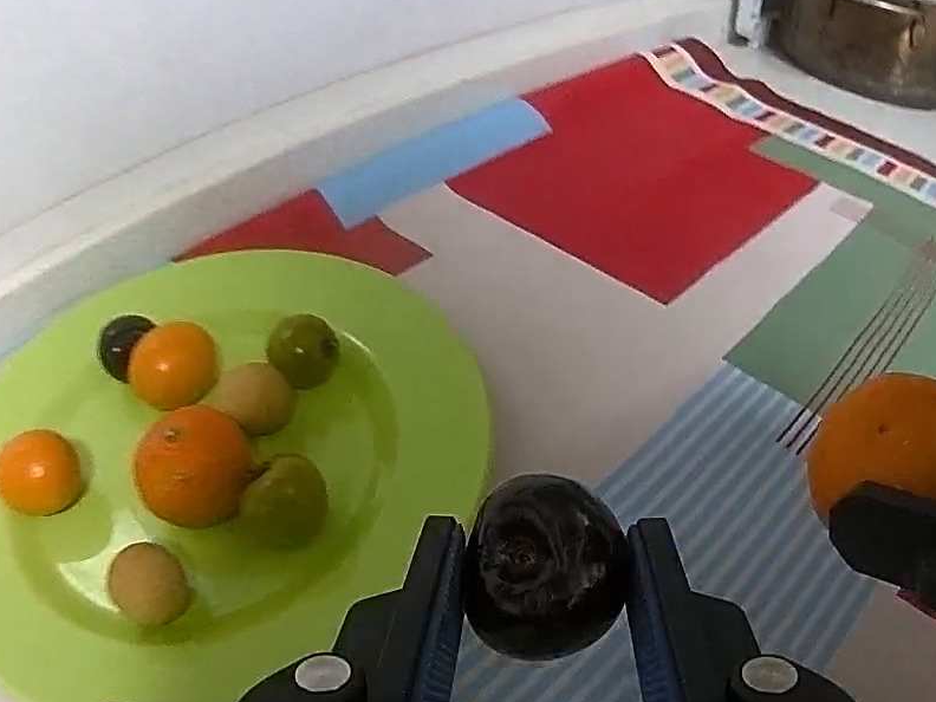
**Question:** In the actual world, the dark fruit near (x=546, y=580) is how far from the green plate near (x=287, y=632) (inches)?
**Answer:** Close to 4.7 in.

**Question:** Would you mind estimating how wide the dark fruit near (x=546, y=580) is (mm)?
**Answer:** It measures about 26 mm.

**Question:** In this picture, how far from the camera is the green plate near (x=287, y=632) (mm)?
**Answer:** About 188 mm from the camera.

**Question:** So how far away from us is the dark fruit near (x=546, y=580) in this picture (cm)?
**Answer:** Roughly 10.7 cm from the viewpoint.

